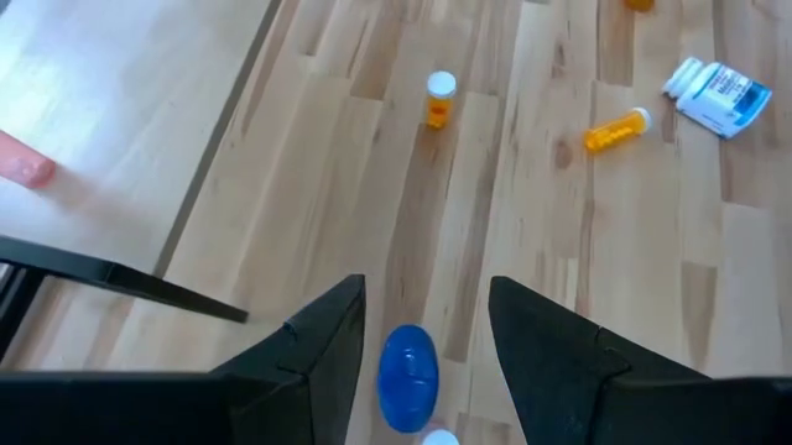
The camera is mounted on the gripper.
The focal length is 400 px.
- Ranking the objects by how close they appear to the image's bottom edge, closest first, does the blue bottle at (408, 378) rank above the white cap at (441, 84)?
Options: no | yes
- yes
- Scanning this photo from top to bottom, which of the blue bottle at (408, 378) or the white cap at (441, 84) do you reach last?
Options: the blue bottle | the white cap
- the blue bottle
